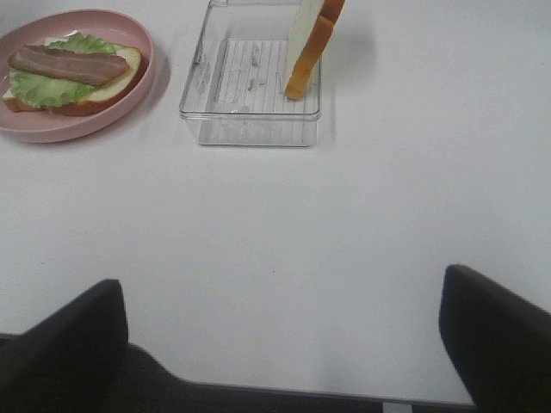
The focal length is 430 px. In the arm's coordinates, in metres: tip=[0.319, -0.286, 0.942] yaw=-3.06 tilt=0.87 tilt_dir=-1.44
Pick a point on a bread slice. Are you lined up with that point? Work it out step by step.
Bread slice: pixel (316, 17)
Going straight down, the gripper lands at: (285, 379)
Error right in the picture ≈ 0.033 m
Error up in the picture ≈ 0.290 m
Picture right, in the arm's axes = (cos(yaw), sin(yaw)) = (cos(-3.06), sin(-3.06)) = (-0.997, -0.082)
Picture up, in the arm's axes = (-sin(yaw), cos(yaw)) = (0.082, -0.997)
Move = error right × picture right + error up × picture up = 0.033 × (-0.997, -0.082) + 0.290 × (0.082, -0.997) = (-0.009, -0.292) m
New position = tip + move = (0.319, -0.286) + (-0.009, -0.292) = (0.310, -0.578) m
Distance to move = √((-0.009)² + (-0.292)²) = 0.292 m
Lined up (within 0.02 m)? 0.292 ≥ 0.02, so no
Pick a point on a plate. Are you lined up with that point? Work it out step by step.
Plate: pixel (45, 126)
Going straight down, the gripper lands at: (285, 379)
Error right in the picture ≈ -0.244 m
Error up in the picture ≈ 0.246 m
Picture right, in the arm's axes = (cos(yaw), sin(yaw)) = (cos(-3.06), sin(-3.06)) = (-0.997, -0.082)
Picture up, in the arm's axes = (-sin(yaw), cos(yaw)) = (0.082, -0.997)
Move = error right × picture right + error up × picture up = -0.244 × (-0.997, -0.082) + 0.246 × (0.082, -0.997) = (0.263, -0.225) m
New position = tip + move = (0.319, -0.286) + (0.263, -0.225) = (0.582, -0.511) m
Distance to move = √(0.263² + (-0.225)²) = 0.346 m
Lined up (within 0.02 m)? 0.346 ≥ 0.02, so no
